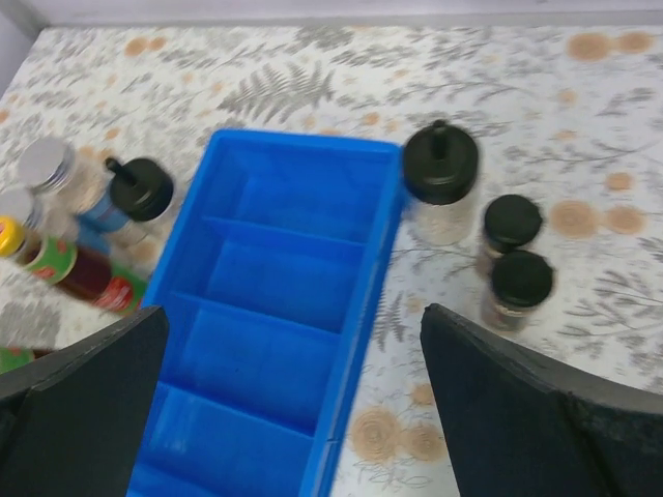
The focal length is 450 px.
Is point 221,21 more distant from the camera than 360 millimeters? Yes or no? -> yes
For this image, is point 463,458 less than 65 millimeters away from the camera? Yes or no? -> no
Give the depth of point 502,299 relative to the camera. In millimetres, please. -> about 318 millimeters
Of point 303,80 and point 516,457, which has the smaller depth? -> point 516,457
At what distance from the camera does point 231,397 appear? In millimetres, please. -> about 429 millimeters
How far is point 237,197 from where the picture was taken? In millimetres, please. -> about 505 millimeters
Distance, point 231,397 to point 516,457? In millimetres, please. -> about 383 millimeters
